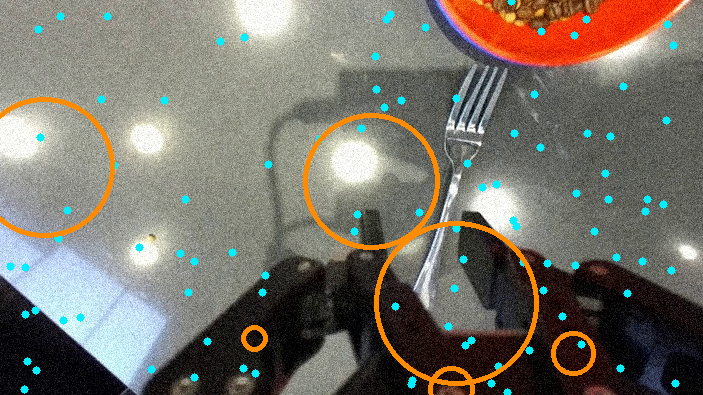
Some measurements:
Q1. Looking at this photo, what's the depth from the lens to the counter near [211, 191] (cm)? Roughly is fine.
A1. 31 centimeters

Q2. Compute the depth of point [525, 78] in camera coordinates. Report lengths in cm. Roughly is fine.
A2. 27 centimeters

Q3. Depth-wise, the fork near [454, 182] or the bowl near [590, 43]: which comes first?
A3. The bowl

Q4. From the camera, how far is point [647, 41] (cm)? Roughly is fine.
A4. 26 centimeters

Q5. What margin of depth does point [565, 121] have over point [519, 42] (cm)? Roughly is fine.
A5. 5 centimeters

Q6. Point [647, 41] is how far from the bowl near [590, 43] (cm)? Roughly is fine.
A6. 7 centimeters

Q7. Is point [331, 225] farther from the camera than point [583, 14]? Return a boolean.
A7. True

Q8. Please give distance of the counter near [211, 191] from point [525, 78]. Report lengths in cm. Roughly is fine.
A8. 23 centimeters

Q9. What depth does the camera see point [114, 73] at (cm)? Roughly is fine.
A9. 28 centimeters

